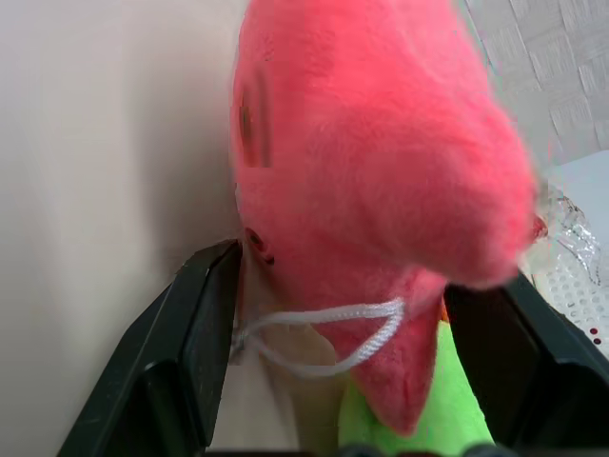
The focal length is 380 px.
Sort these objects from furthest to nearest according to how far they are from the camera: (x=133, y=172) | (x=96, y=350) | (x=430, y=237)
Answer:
(x=133, y=172), (x=96, y=350), (x=430, y=237)

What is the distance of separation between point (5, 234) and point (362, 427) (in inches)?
3.77

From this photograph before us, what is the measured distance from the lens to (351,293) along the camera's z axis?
2.97 inches

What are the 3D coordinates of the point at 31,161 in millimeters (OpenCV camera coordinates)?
(-61, -15, 83)

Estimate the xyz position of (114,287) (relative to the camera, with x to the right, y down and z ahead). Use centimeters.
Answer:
(-4.3, 1.3, 8.4)

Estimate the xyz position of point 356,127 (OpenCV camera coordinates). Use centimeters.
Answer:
(0.8, -1.7, 6.1)

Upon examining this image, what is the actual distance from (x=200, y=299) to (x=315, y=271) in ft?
0.08

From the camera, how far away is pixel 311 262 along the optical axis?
0.08m

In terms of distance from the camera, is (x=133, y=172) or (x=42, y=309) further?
(x=133, y=172)

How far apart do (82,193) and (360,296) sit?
6.9 centimetres

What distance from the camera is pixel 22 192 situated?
7.9cm

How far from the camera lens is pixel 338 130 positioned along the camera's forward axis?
0.205ft

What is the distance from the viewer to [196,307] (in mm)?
71

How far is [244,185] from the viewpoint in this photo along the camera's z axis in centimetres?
8.1

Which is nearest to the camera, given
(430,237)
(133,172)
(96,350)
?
(430,237)

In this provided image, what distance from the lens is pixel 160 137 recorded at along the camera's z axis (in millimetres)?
110

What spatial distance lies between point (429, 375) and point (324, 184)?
0.05 m

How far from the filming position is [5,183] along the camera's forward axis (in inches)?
3.05

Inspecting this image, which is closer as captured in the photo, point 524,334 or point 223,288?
point 524,334

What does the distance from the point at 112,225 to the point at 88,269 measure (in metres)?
0.01

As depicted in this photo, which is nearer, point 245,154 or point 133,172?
point 245,154

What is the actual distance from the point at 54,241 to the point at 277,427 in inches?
3.04

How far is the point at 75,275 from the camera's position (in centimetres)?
8.0
